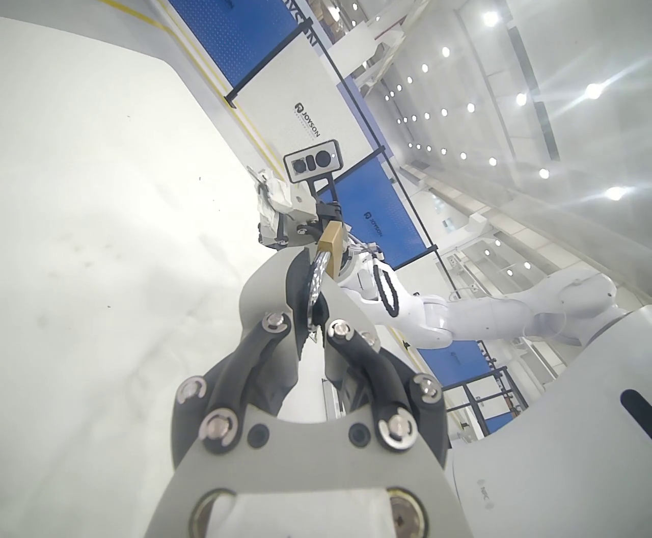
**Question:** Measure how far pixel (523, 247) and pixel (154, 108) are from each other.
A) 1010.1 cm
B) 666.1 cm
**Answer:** B

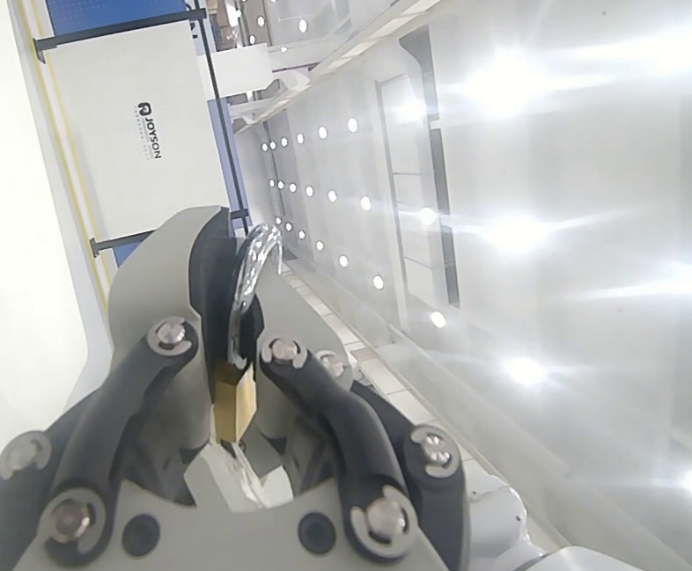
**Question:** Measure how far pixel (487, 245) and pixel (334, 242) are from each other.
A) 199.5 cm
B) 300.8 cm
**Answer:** B

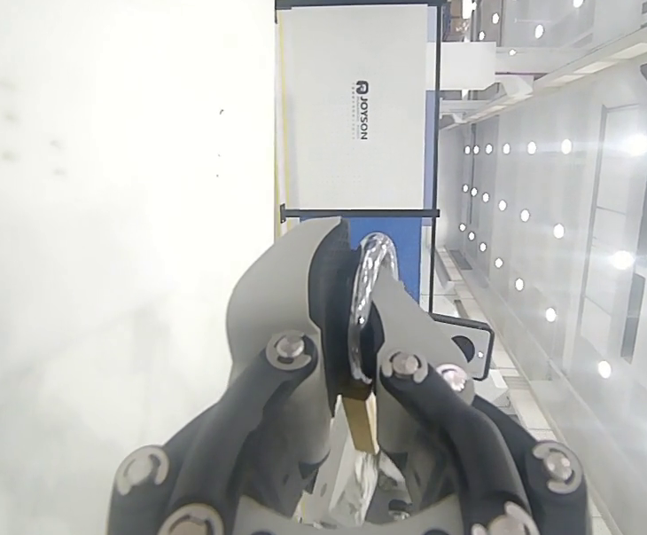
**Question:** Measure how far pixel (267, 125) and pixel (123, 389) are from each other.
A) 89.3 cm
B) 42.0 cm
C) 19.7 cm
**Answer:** B

